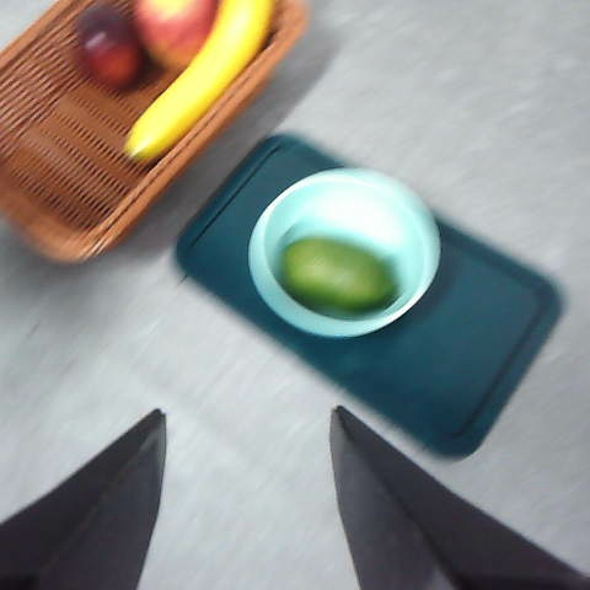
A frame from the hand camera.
TCP lateral offset to the dull green avocado at column 338, row 275 (inches; count left as positive): -2.4
the basket at column 51, row 149 side relative to gripper (left/right): left
gripper advance to level with the dark tray at column 483, row 355 (inches): 9.8
fingertip distance (the teal bowl at column 384, row 212) (inches): 11.9
end effector lateral offset to the dark tray at column 483, row 355 (inches; positive means left): -6.7
